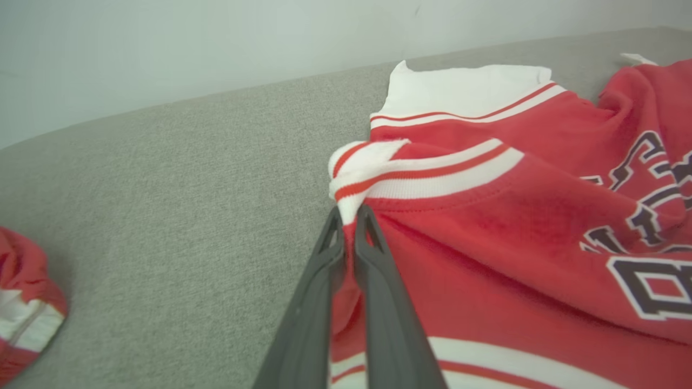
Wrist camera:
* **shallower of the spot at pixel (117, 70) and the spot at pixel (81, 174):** the spot at pixel (81, 174)
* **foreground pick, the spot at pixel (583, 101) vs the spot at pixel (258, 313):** the spot at pixel (258, 313)
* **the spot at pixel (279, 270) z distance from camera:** 145 mm
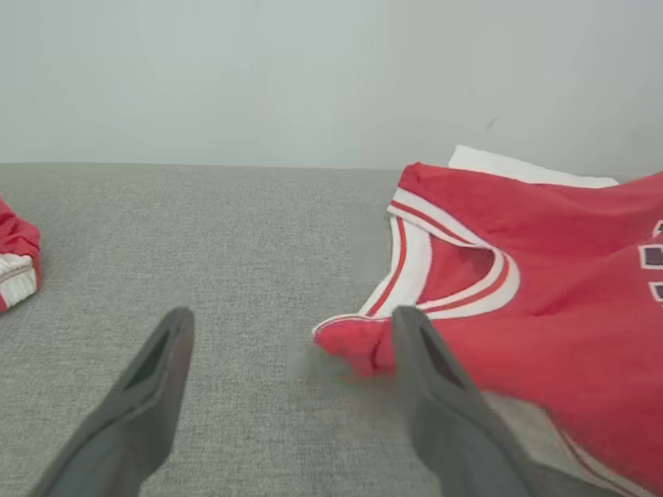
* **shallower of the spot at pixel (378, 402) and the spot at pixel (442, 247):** the spot at pixel (378, 402)
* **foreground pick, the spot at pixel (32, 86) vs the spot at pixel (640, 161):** the spot at pixel (32, 86)
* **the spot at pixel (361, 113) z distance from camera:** 585 mm
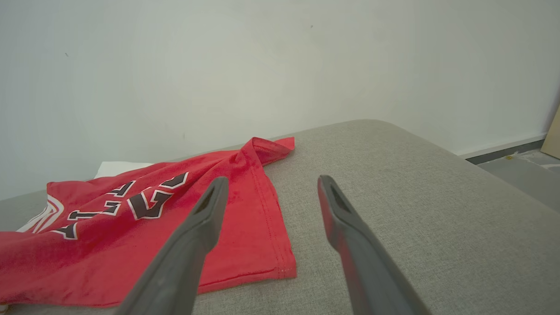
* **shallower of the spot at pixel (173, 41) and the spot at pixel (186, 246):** the spot at pixel (186, 246)
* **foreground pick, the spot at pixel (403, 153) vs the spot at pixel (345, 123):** the spot at pixel (403, 153)
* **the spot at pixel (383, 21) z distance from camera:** 591 mm
